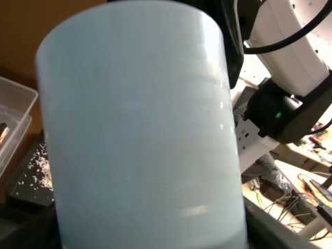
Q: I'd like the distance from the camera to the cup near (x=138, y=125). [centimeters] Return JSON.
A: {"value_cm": 5.7}
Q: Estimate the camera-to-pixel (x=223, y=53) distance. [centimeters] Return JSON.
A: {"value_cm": 7.8}
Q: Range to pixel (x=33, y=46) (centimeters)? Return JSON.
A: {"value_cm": 78.0}
